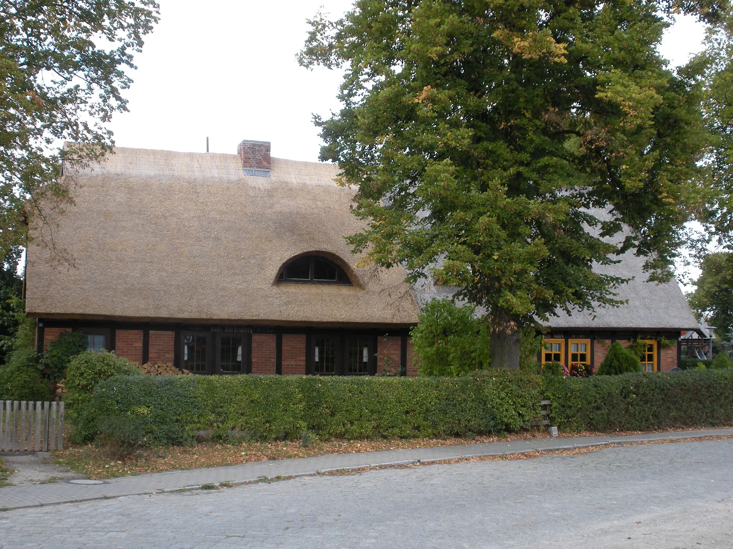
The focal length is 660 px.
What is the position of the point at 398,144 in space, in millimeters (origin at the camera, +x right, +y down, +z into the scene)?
(691, -2783, 14180)

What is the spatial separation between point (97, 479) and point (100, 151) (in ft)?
33.3

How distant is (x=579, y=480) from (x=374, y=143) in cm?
797

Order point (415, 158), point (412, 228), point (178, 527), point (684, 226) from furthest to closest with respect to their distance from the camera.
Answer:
point (412, 228) > point (684, 226) > point (415, 158) > point (178, 527)

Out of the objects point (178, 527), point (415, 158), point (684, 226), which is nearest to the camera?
point (178, 527)

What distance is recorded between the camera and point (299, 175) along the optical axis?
78.8ft

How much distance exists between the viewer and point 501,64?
1470 centimetres

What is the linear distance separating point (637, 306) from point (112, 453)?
2108 centimetres

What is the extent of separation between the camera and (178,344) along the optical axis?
19422 mm

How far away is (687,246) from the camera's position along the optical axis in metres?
22.5

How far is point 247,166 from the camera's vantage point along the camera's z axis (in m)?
23.5

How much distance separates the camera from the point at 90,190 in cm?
2044

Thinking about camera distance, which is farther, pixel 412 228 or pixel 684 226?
pixel 412 228

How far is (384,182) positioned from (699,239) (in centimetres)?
1393

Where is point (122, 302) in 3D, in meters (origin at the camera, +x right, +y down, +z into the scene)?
(-6.45, 0.73, 17.59)

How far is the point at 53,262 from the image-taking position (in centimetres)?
1755

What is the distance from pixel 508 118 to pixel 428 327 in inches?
228

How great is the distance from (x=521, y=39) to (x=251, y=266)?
1025cm

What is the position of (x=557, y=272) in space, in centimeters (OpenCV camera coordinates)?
(430, -4, 1493)

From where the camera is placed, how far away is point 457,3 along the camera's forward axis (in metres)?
14.4

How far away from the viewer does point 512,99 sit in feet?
47.9

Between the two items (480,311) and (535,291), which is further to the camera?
(480,311)
